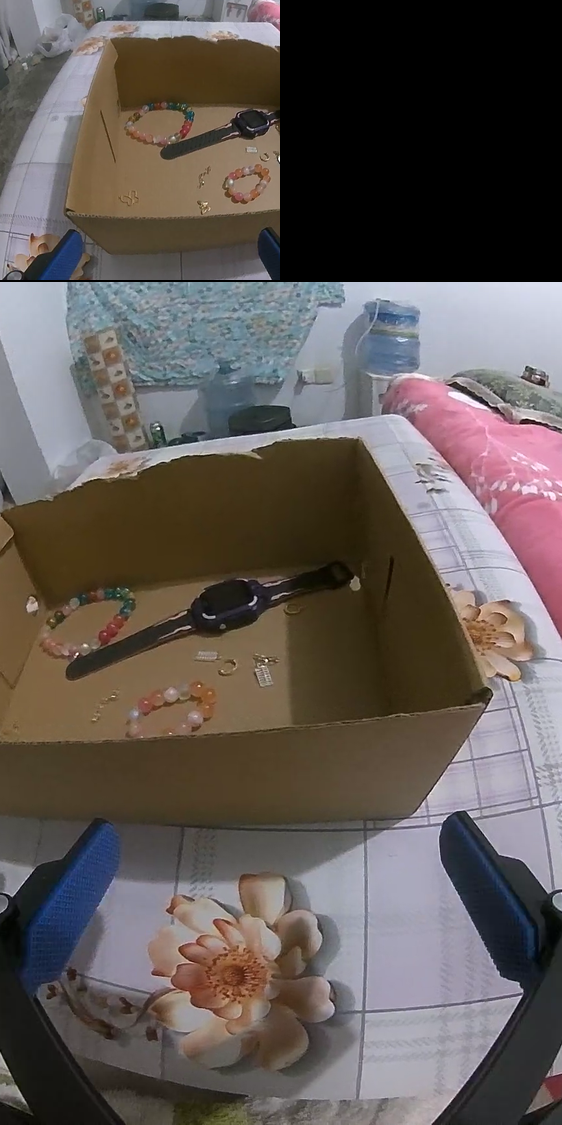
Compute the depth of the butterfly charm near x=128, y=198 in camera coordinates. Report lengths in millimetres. 236 mm
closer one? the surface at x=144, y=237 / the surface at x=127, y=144 the surface at x=144, y=237
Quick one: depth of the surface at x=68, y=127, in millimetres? 318 mm
